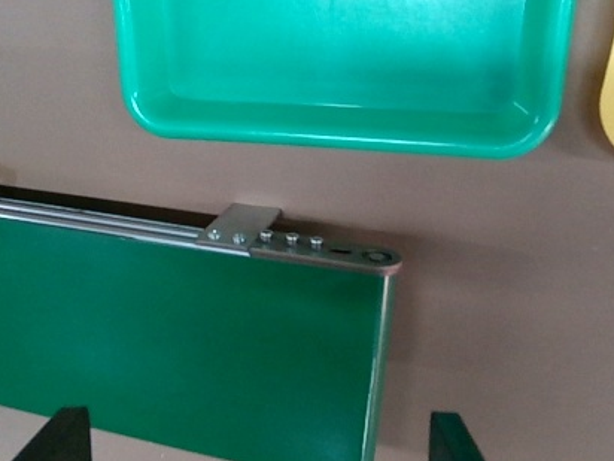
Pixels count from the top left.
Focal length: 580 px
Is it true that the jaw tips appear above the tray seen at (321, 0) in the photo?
no
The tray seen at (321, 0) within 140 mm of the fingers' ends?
no
